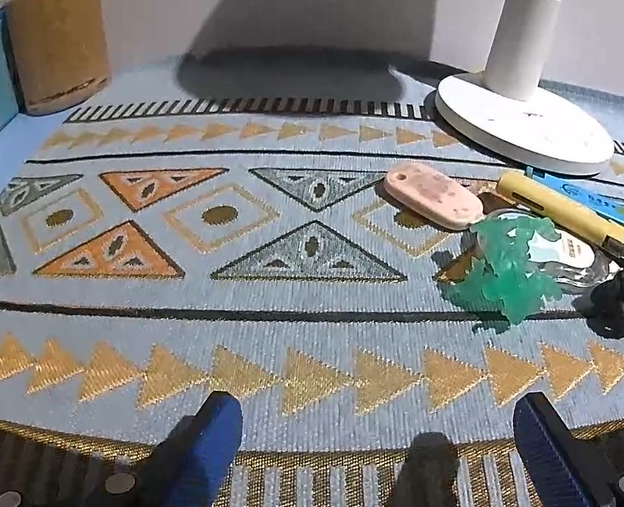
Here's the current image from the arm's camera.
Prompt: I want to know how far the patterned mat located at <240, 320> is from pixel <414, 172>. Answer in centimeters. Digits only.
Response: 12.8

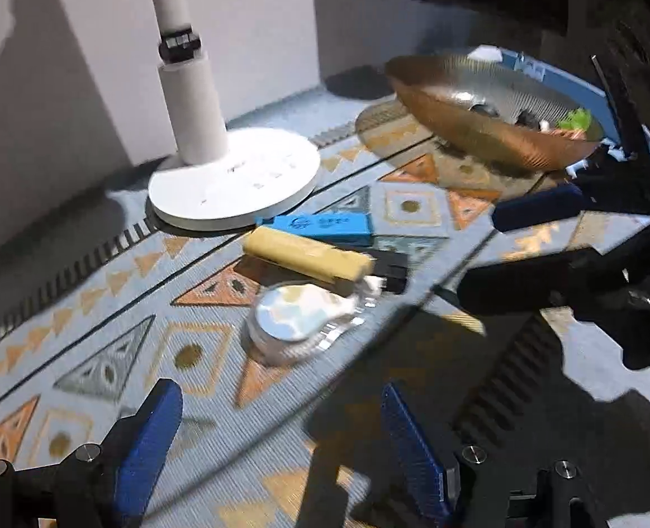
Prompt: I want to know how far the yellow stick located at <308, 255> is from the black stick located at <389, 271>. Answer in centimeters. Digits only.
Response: 5.0

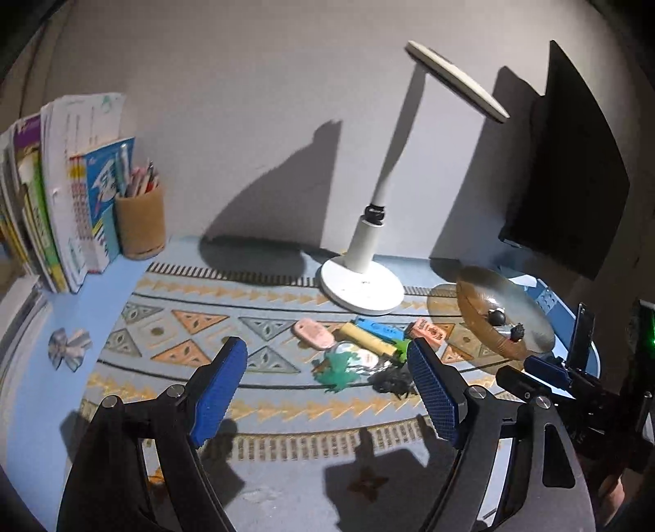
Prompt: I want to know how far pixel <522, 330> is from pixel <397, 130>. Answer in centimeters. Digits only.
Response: 43.8

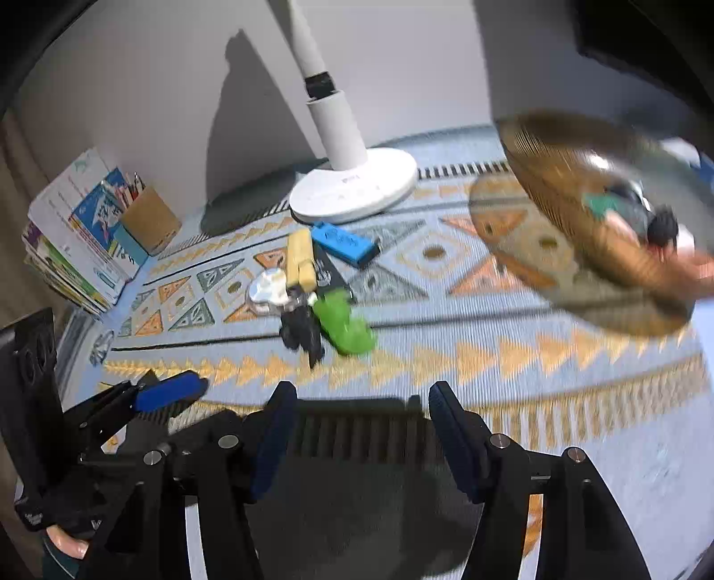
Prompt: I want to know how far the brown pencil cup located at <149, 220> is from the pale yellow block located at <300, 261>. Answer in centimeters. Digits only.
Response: 41.7

